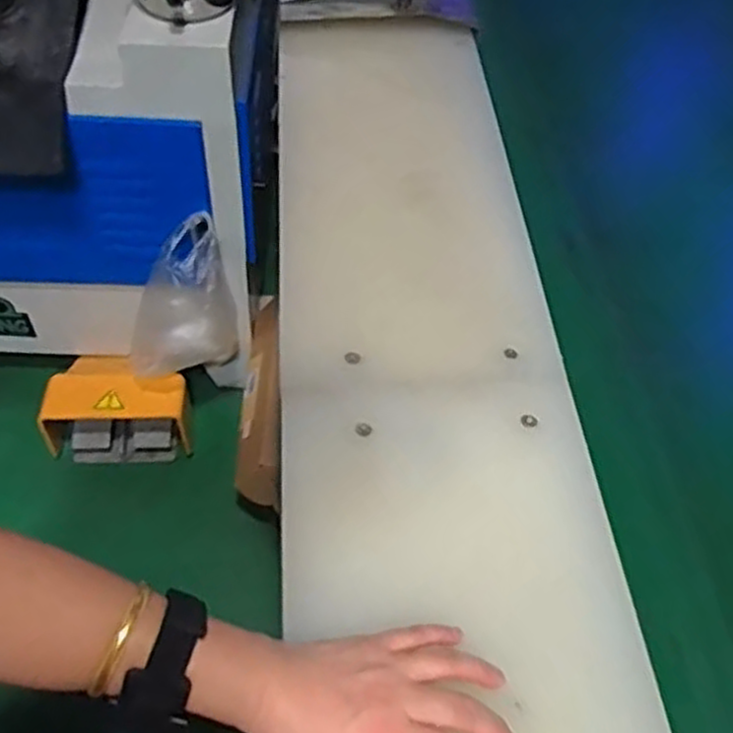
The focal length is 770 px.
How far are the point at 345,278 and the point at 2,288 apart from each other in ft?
2.96

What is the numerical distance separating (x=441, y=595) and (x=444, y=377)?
185 mm

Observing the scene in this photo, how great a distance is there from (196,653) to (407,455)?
0.24 meters

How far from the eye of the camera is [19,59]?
1073 millimetres

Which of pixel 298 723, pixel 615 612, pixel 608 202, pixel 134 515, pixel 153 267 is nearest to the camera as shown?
pixel 298 723

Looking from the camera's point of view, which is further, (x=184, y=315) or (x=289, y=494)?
(x=184, y=315)

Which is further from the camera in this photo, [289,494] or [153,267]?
[153,267]

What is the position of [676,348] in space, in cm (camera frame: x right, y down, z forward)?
(29.9, -1.8, 74.3)

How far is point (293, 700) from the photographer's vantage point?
427mm

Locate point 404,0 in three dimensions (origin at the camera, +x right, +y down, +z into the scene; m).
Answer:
(0.047, -0.456, 0.959)

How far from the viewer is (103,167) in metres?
1.14

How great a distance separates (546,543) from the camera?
1.823ft

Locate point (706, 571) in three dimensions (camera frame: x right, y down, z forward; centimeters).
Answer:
(27.2, 16.4, 61.5)

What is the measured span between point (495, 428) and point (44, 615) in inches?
14.02

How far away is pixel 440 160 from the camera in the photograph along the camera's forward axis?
0.77 m

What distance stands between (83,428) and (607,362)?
107.1cm

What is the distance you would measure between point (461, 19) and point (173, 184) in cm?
48.0

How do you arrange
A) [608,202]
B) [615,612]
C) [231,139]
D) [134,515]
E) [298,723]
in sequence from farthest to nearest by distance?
[134,515] → [231,139] → [608,202] → [615,612] → [298,723]

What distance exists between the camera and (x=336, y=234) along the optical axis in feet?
2.34

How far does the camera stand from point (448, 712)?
1.440 ft

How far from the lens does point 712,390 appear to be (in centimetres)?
72.7

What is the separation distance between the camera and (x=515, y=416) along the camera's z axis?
0.62 meters

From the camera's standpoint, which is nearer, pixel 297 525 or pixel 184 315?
pixel 297 525
